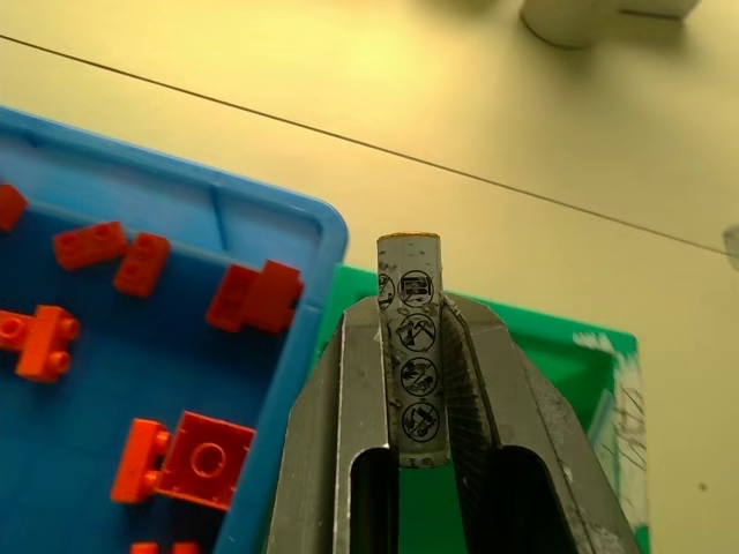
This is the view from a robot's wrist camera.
- Could you estimate how far the silver-grey battery seen at (409, 347) is from the camera? Reply in plain English.
- I'd estimate 89 mm.
- Of the two, the point at (431, 299) and the point at (333, 215), which is closest to the camera? Reply in plain English.
- Should be the point at (431, 299).
- Could you tell me how far apart the point at (74, 313) and the silver-grey battery seen at (409, 347) really are? Reply in plain English.
- They're about 188 mm apart.
- Can you tell how far the point at (462, 354) is from the camera? Reply in plain English.
- The depth is 73 mm.
